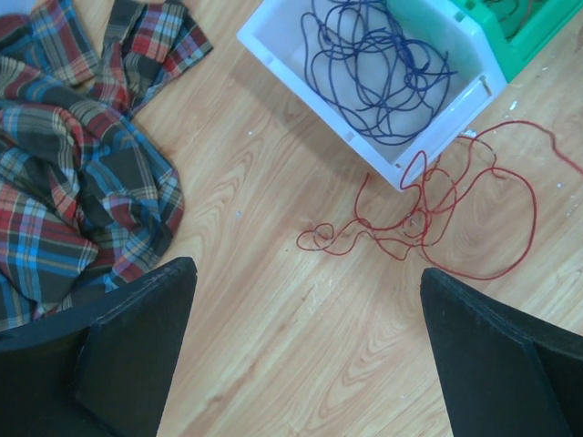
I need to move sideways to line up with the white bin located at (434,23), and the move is 0.092 metres right.
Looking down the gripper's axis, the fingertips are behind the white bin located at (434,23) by 0.226 metres.
